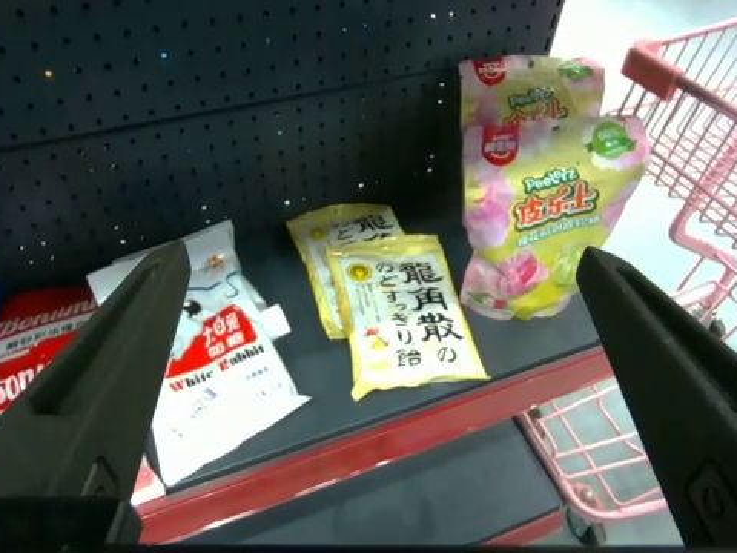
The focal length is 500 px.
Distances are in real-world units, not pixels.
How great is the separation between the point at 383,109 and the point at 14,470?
1.841ft

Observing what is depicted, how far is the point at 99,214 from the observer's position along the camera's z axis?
525 millimetres

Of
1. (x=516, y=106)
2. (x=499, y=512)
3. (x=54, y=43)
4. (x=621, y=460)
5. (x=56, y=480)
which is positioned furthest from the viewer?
(x=621, y=460)

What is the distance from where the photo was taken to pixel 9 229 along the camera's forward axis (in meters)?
0.50

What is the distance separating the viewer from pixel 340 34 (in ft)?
1.65

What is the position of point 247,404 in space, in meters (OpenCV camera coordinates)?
(-0.108, 0.115, 0.444)

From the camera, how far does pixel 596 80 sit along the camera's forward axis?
0.58 metres

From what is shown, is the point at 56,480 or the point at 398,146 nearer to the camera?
the point at 56,480

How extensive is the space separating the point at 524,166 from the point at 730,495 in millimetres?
412

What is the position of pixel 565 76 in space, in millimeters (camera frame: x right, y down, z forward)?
(218, -222, 574)

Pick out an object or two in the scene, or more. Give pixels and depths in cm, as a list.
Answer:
- green-pink pouch (533, 185): 46.5 cm
- white candy bag (220, 361): 45.4 cm

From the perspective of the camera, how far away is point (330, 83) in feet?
1.75

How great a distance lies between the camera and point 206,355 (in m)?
0.46

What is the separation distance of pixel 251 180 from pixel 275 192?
3.5 centimetres

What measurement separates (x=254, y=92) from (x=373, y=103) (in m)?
0.14

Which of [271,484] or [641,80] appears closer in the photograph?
[271,484]

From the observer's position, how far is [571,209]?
484 mm

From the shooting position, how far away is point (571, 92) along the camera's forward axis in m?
0.58
